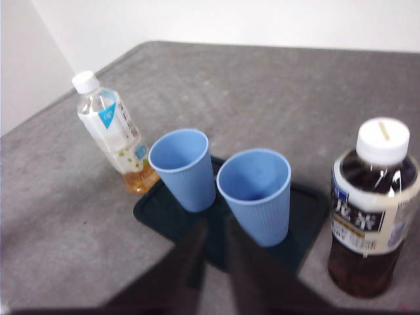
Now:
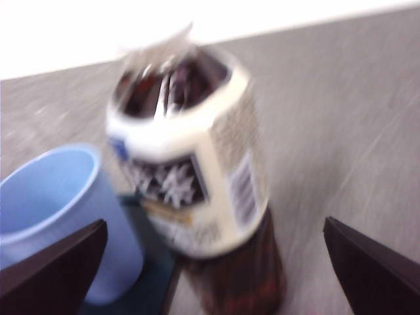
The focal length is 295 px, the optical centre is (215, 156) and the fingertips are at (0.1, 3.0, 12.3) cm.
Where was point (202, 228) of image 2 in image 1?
[368, 240]
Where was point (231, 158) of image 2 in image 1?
[402, 217]
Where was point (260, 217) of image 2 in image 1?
[399, 243]
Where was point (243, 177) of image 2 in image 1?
[402, 225]
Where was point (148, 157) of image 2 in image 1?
[359, 207]
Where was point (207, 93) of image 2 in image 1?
[402, 188]
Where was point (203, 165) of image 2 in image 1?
[386, 218]
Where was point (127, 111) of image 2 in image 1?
[353, 182]
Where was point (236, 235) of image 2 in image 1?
[384, 249]
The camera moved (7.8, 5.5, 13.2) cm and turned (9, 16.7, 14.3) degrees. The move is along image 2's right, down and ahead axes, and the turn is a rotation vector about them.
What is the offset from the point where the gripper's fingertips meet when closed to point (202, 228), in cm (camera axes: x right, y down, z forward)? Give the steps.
In image 1: (368, 240)
Lens distortion: small
Corrected for the turn = (368, 240) rotated by (-9, -16.7, -14.3) degrees = (296, 252)
Shift in x = 296 - 202 = 94 px
Pixels from centre = 296 - 215 = 81 px
Depth = (focal length * move right - pixels from centre * move ahead) / shift = (295 * 7.8 - 81 * 13.2) / 94 = (2301 - 1069.2) / 94 = 1231.8 / 94 = 13.1 cm
Right of the camera = (x - centre x) * depth / focal length = (202 - 215) * 13.1 / 295 = -0.6 cm
Down from the camera = (y - centre y) * depth / focal length = (228 - 156) * 13.1 / 295 = 3.2 cm
From the fingertips = (right, down, depth) - fingertips = (-0.6, 3.2, 13.1) - (0.1, 3.0, 12.3) = (-0.7, 0.2, 0.8) cm
Between the fingers? maybe
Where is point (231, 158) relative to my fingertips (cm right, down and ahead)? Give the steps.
In image 1: (402, 217)
Lens distortion: small
Corrected for the turn = (402, 217) rotated by (-9, -16.7, -14.3) degrees = (315, 221)
Shift in x = 315 - 231 = 84 px
Pixels from centre = 315 - 215 = 100 px
Depth = (focal length * move right - pixels from centre * move ahead) / shift = (295 * 7.8 - 100 * 13.2) / 84 = (2301 - 1320) / 84 = 981 / 84 = 11.7 cm
Right of the camera = (x - centre x) * depth / focal length = (231 - 215) * 11.7 / 295 = 0.6 cm
Down from the camera = (y - centre y) * depth / focal length = (158 - 156) * 11.7 / 295 = 0.1 cm
From the fingertips = (right, down, depth) - fingertips = (0.6, 0.1, 11.7) - (0.1, 3.0, 12.3) = (0.5, -2.9, -0.6) cm
Between the fingers? no
